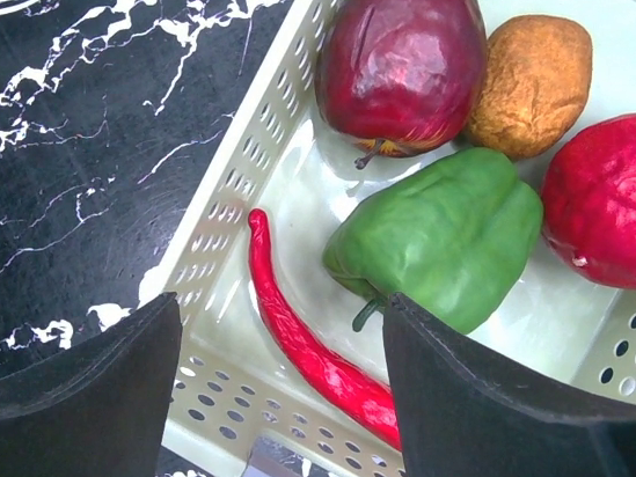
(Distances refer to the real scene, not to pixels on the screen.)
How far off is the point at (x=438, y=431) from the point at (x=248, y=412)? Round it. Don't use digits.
Six inches
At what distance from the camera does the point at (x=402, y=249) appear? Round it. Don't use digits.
Eight inches
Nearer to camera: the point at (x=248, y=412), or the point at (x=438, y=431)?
The point at (x=438, y=431)
